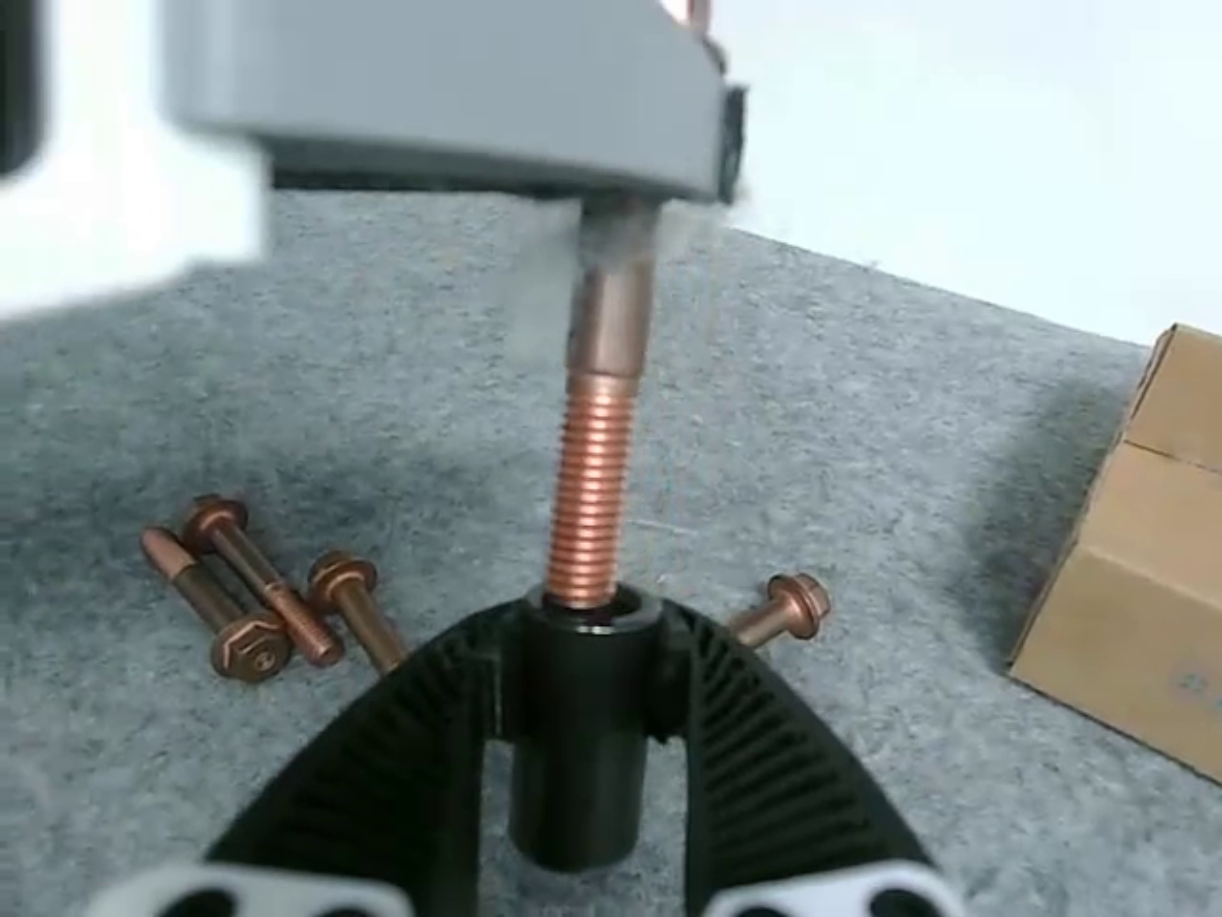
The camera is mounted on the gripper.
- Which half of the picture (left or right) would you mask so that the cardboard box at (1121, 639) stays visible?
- left
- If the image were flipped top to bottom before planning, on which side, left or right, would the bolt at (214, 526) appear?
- left
